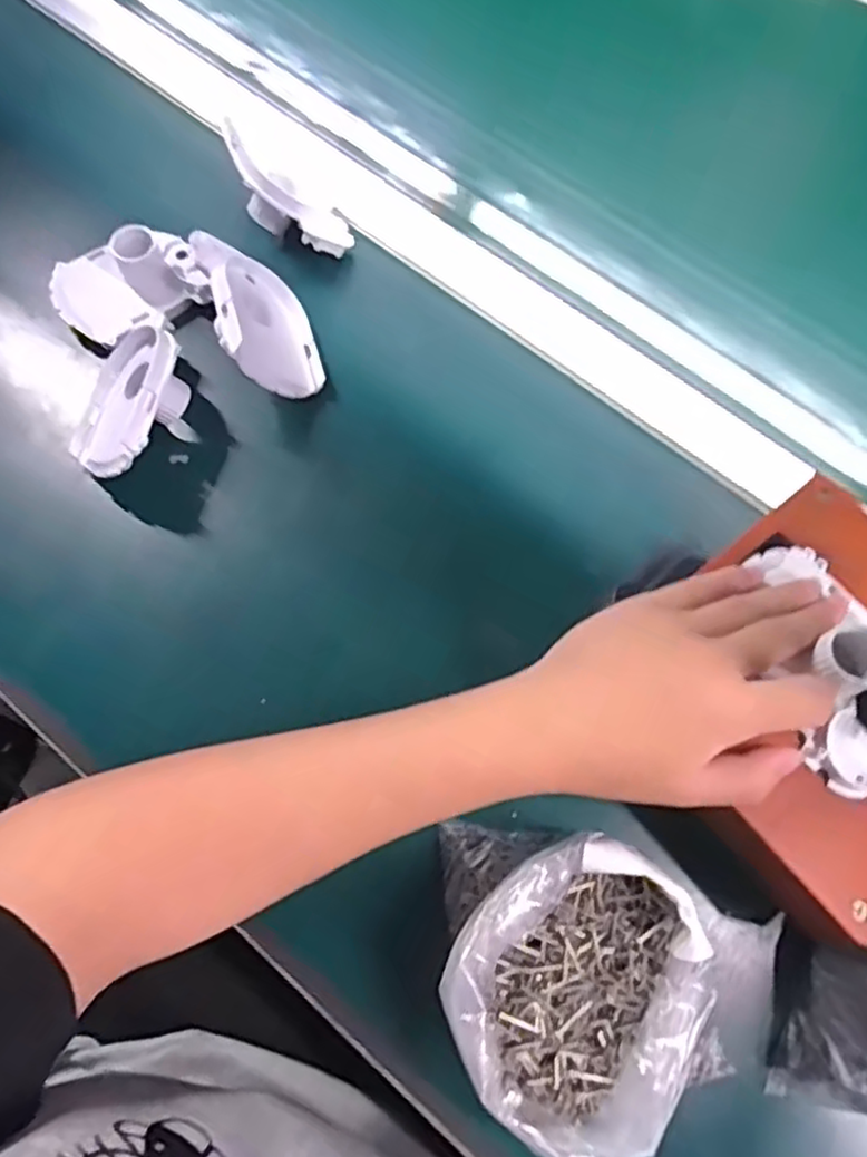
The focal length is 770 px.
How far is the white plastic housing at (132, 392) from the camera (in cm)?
43.5
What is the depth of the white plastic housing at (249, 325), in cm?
44.4
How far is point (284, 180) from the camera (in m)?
0.46
